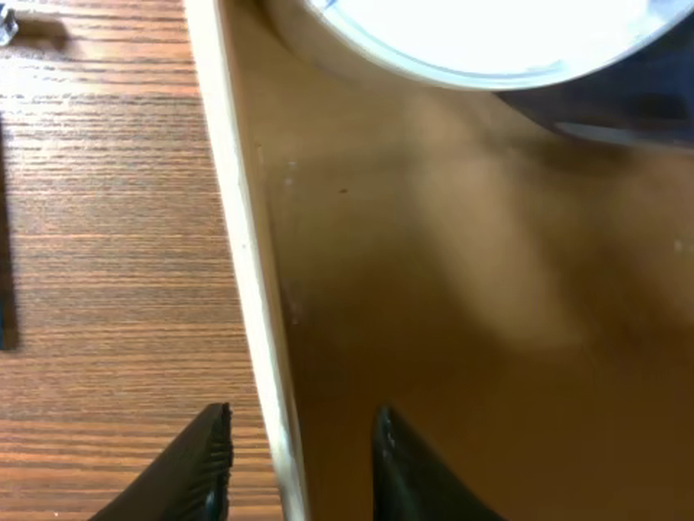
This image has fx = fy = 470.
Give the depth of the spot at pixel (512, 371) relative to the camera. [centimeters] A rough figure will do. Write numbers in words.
Nineteen centimetres.
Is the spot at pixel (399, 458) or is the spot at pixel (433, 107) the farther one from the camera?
The spot at pixel (433, 107).
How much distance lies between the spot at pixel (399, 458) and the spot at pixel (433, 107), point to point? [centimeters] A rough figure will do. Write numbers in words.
Eleven centimetres.
